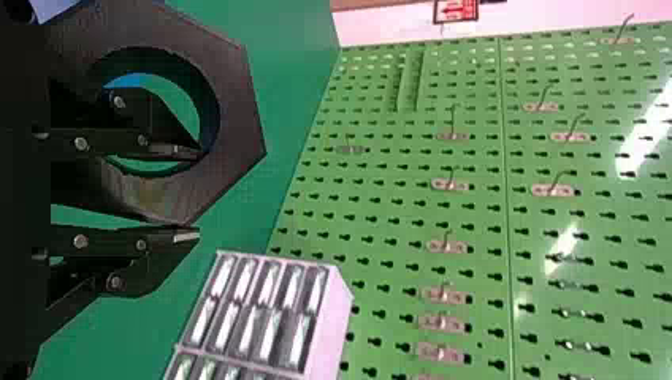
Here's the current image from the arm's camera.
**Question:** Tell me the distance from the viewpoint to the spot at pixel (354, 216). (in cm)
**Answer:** Approximately 77.0 cm.

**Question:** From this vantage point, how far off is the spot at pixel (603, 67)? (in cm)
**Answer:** Approximately 85.2 cm.

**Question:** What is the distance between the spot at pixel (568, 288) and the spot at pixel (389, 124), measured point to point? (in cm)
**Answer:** Approximately 54.1 cm.

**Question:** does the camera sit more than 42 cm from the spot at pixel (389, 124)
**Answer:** Yes.

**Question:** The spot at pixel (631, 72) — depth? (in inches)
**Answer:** Approximately 32.4 in.

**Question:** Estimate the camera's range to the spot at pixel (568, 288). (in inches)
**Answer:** Approximately 23.0 in.

